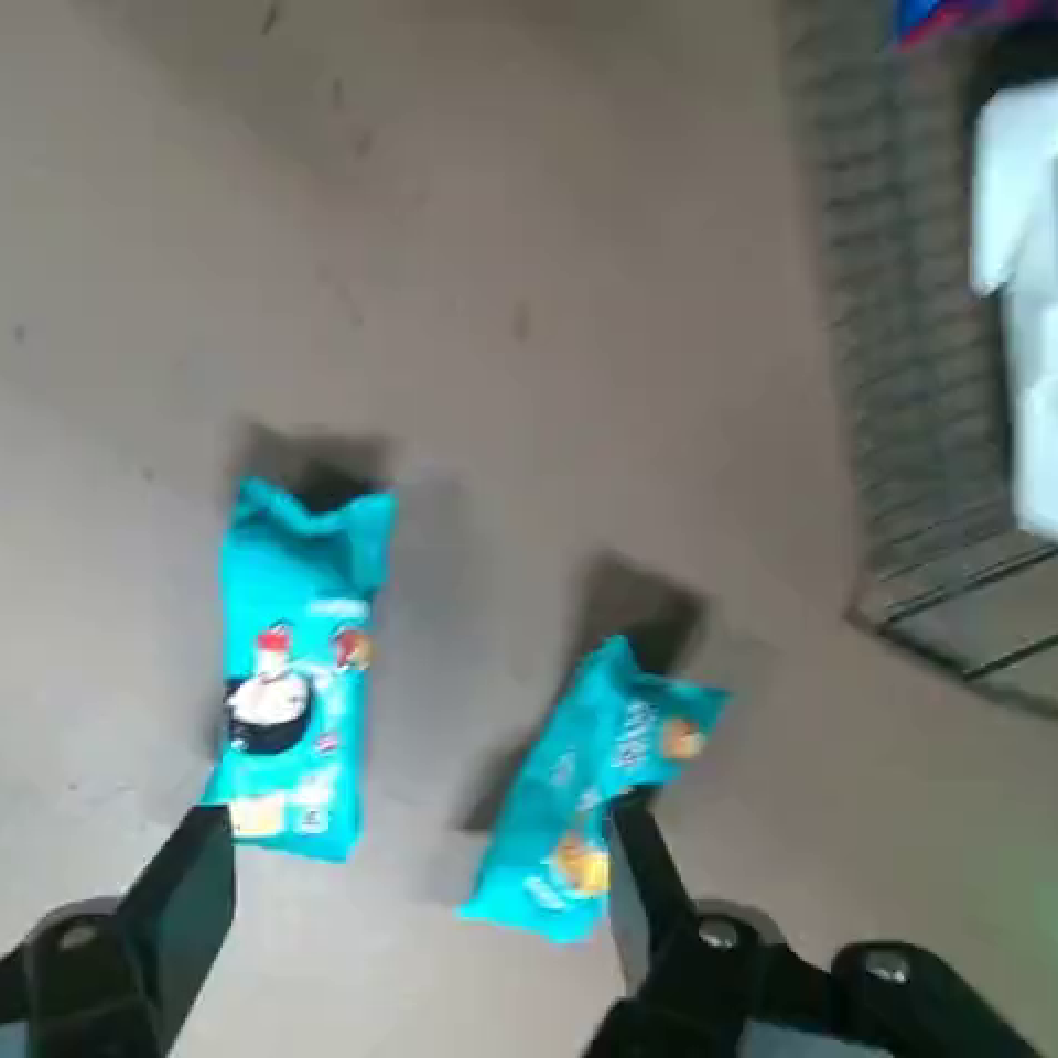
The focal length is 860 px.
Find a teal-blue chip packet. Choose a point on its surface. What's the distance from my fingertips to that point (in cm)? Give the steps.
Where the fingertips would meet: at (425, 831), depth: about 15.6 cm
Teal-blue chip packet: at (300, 571), depth: about 26.2 cm
Forward = object depth - fingertip depth = 26.2 - 15.6 = 10.6 cm
Right of the fingertips: about -4.4 cm
Down from the fingertips: about -4.3 cm
Total distance = sqrt(forward^2 + right^2 + down^2) = sqrt(10.6^2 + (-4.4)^2 + (-4.3)^2) = 12.3 cm
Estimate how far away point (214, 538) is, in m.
0.285
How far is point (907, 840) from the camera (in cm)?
38.1
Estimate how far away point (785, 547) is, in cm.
32.8
